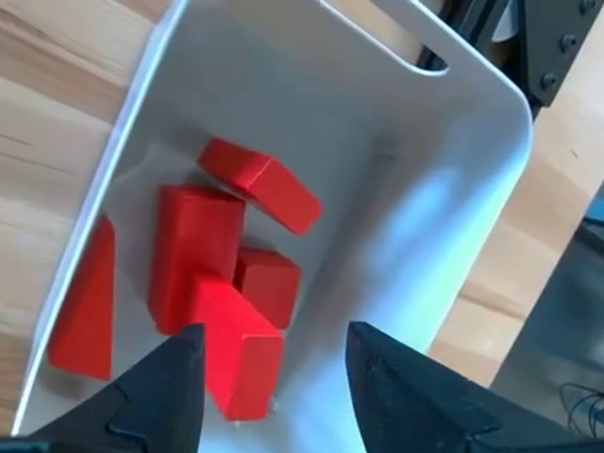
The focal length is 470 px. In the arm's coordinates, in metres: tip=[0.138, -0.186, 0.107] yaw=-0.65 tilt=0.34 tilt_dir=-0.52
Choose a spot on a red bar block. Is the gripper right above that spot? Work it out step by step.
Red bar block: at (242, 335)
Going straight down, the gripper lands at: (186, 239)
Offset right in the picture ≈ 0.003 m
Offset up in the picture ≈ -0.015 m
Picture right, in the arm's axes = (cos(yaw), sin(yaw)) = (cos(-0.65), sin(-0.65)) = (0.796, -0.605)
Picture up, in the arm's axes = (-sin(yaw), cos(yaw)) = (0.605, 0.796)
Move = offset right · picture right + offset up · picture up = 0.003 · (0.796, -0.605) + (-0.015) · (0.605, 0.796) = (-0.007, -0.014) m
Target = tip + move = (0.138, -0.186) + (-0.007, -0.014) = (0.131, -0.200) m
Distance to move = √((-0.007)² + (-0.014)²) = 0.016 m
Lined up (within 0.02 m)? 0.016 < 0.02, so yes
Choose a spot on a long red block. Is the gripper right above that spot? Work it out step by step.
Long red block: at (80, 352)
Going straight down, the gripper lands at: (186, 239)
Offset right in the picture ≈ -0.047 m
Offset up in the picture ≈ -0.041 m
Picture right, in the arm's axes = (cos(yaw), sin(yaw)) = (cos(-0.65), sin(-0.65)) = (0.796, -0.605)
Picture up, in the arm's axes = (-sin(yaw), cos(yaw)) = (0.605, 0.796)
Move = offset right · picture right + offset up · picture up = -0.047 · (0.796, -0.605) + (-0.041) · (0.605, 0.796) = (-0.062, -0.004) m
Target = tip + move = (0.138, -0.186) + (-0.062, -0.004) = (0.076, -0.190) m
Distance to move = √((-0.062)² + (-0.004)²) = 0.062 m
Lined up (within 0.02 m)? 0.062 ≥ 0.02, so no
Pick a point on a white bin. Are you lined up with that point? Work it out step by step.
White bin: at (403, 139)
Going straight down, the gripper lands at: (186, 239)
Offset right in the picture ≈ 0.114 m
Offset up in the picture ≈ 0.037 m
Picture right, in the arm's axes = (cos(yaw), sin(yaw)) = (cos(-0.65), sin(-0.65)) = (0.796, -0.605)
Picture up, in the arm's axes = (-sin(yaw), cos(yaw)) = (0.605, 0.796)
Move = offset right · picture right + offset up · picture up = 0.114 · (0.796, -0.605) + 0.037 · (0.605, 0.796) = (0.113, -0.040) m
Target = tip + move = (0.138, -0.186) + (0.113, -0.040) = (0.251, -0.226) m
Distance to move = √(0.113² + (-0.040)²) = 0.120 m
Lined up (within 0.02 m)? 0.120 ≥ 0.02, so no
